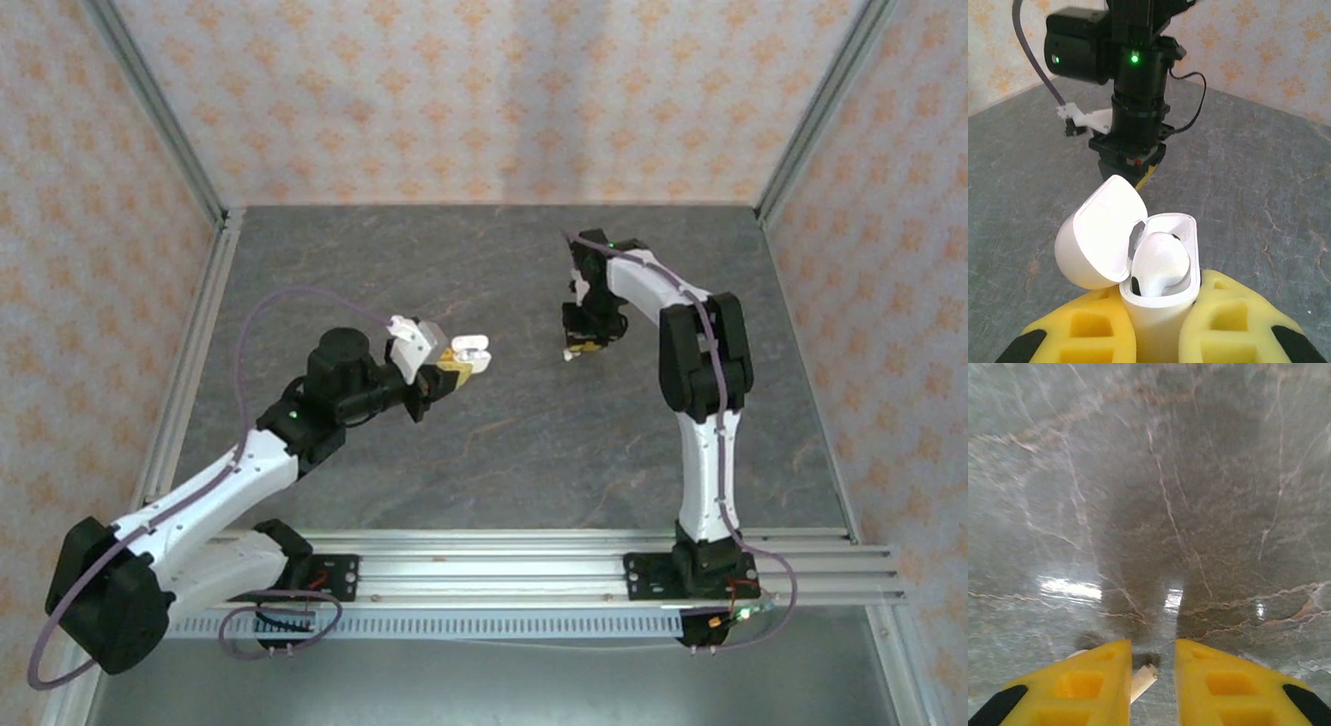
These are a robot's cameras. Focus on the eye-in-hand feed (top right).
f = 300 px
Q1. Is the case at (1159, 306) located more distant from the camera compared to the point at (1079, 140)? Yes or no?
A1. no

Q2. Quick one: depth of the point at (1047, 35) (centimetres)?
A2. That's 30.1 centimetres.

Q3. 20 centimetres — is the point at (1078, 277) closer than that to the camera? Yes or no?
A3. yes

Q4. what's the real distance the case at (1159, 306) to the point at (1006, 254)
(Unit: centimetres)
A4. I get 33.3 centimetres.

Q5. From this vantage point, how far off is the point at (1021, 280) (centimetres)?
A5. It's about 32.7 centimetres away.

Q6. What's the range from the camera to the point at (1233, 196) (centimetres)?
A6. Roughly 44.0 centimetres from the viewpoint.

